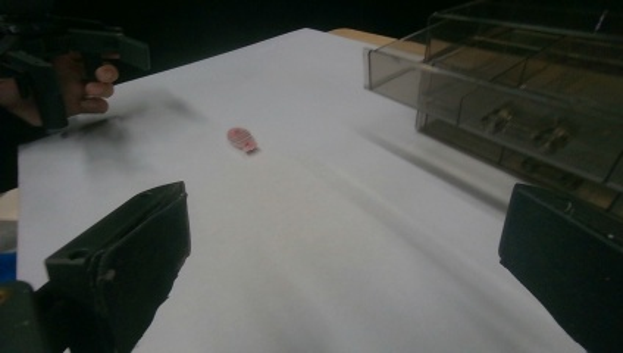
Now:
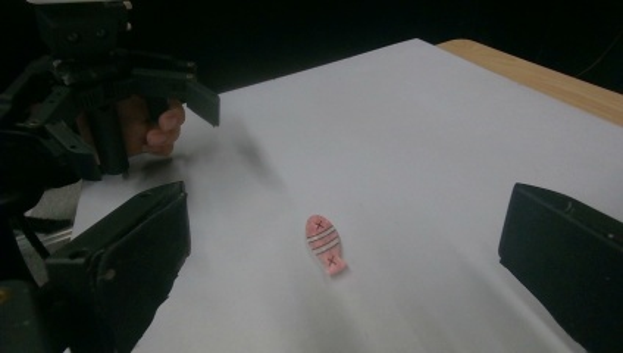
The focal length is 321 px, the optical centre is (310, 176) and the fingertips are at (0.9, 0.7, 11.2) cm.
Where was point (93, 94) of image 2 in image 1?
[38, 44]
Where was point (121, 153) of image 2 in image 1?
[61, 107]
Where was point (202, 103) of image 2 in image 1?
[133, 52]
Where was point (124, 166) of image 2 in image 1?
[64, 122]
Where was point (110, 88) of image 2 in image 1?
[51, 42]
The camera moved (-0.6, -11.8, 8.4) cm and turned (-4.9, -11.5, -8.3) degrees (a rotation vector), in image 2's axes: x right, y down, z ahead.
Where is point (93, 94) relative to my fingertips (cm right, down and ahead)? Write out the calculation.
Same point in image 1: (38, 44)
Lens distortion: small
With the camera's turn undone = (38, 44) rotated by (4.9, 11.5, 8.3) degrees = (146, -1)
Disparity in y = -1 - 94 = -95 px
Pixels from centre = -1 - 176 = -177 px
Depth = (focal length * move down - pixels from centre * move ahead) / disparity = (321 * (-11.8) - (-177) * 8.4) / (-95) = (-3787.8 - (-1486.8)) / (-95) = -2301 / (-95) = 24.2 cm
Right of the camera ~ -16.6 cm
Down from the camera ~ -6.2 cm
Offset = (right, down, depth) - fingertips = (-16.6, -6.2, 24.2) - (0.9, 0.7, 11.2) = (-17.5, -6.9, 13.0) cm
Between the fingers? no
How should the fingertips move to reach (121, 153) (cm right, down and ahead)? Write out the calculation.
Same point in image 1: (61, 107)
Lens distortion: small
With the camera's turn undone = (61, 107) rotated by (4.9, 11.5, 8.3) degrees = (159, 60)
Disparity in y = 60 - 153 = -93 px
Pixels from centre = 60 - 176 = -116 px
Depth = (focal length * move down - pixels from centre * move ahead) / disparity = (321 * (-11.8) - (-116) * 8.4) / (-93) = (-3787.8 - (-974.4)) / (-93) = -2813.4 / (-93) = 30.3 cm
Right of the camera ~ -18.1 cm
Down from the camera ~ -2.1 cm
Offset = (right, down, depth) - fingertips = (-18.1, -2.1, 30.3) - (0.9, 0.7, 11.2) = (-19.0, -2.8, 19.1) cm
Between the fingers? no
